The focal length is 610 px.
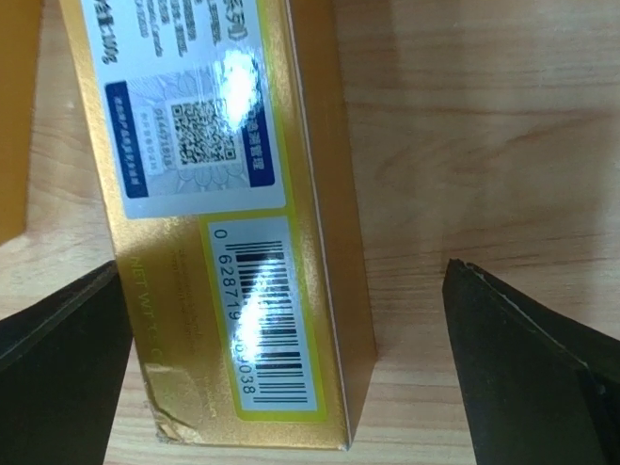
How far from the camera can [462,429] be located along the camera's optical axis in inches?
6.63

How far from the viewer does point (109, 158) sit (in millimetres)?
125

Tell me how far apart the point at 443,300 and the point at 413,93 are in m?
0.052

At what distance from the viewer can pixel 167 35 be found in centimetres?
11.4

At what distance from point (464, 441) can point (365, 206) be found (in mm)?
71

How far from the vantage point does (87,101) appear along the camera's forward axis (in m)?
0.123

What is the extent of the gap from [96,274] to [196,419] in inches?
1.57

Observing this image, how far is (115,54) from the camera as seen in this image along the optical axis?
0.387ft

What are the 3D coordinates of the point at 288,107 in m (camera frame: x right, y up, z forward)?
(-0.004, 0.024, 0.113)

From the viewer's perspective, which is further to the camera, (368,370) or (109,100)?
(368,370)

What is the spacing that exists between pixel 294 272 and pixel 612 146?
79 mm

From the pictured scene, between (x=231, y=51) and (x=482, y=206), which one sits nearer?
(x=231, y=51)

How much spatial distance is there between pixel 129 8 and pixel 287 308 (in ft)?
0.218

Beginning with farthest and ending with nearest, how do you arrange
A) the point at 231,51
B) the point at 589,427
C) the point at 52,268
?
the point at 52,268
the point at 231,51
the point at 589,427

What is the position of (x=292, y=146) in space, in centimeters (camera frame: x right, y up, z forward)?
(-0.3, 1.6, 11.5)

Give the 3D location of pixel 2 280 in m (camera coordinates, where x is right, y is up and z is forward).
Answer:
(-0.099, -0.015, 0.192)

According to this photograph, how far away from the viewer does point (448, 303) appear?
0.149 metres

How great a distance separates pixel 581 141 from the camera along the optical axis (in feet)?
0.461

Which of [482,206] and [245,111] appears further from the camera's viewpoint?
[482,206]

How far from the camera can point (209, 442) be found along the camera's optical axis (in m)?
0.138

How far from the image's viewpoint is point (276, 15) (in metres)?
0.109

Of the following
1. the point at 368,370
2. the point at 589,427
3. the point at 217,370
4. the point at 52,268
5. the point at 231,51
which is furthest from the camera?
the point at 52,268
